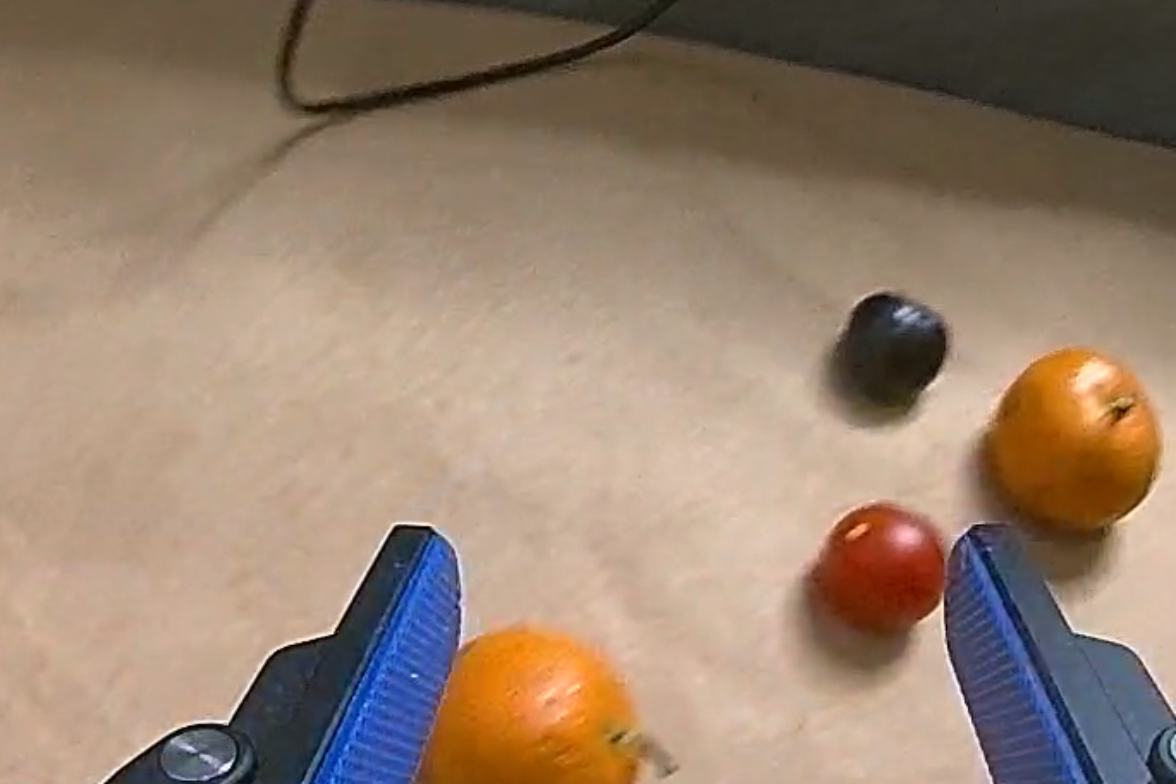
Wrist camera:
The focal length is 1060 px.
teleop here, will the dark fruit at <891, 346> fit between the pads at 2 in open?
yes

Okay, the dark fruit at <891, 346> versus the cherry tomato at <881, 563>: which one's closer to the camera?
cherry tomato

